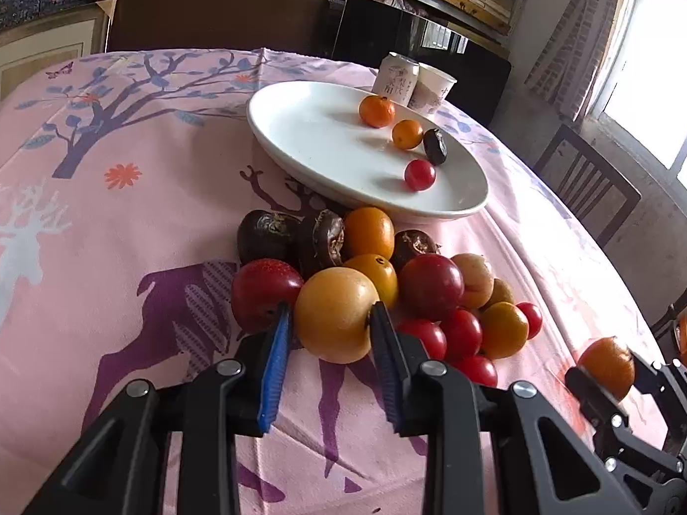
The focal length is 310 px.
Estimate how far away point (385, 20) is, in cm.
95.2
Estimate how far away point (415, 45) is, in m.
1.051
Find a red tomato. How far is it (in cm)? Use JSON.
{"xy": [420, 175], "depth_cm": 26.3}
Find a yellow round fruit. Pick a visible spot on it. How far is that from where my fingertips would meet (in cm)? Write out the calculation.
Where the fingertips would meet: pixel (329, 316), depth: about 13.1 cm
Yellow round fruit: pixel (337, 314), depth: about 11.3 cm
Forward = object depth - fingertip depth = 11.3 - 13.1 = -1.8 cm
Right of the fingertips: about 0.3 cm
Down from the fingertips: about -0.5 cm
Straight-line distance = sqrt(forward^2 + right^2 + down^2) = sqrt((-1.8)^2 + 0.3^2 + (-0.5)^2) = 1.9 cm
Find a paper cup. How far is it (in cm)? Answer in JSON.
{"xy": [433, 94], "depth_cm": 44.8}
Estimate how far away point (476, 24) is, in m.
1.131
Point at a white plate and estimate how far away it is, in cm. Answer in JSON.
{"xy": [316, 146], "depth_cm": 28.8}
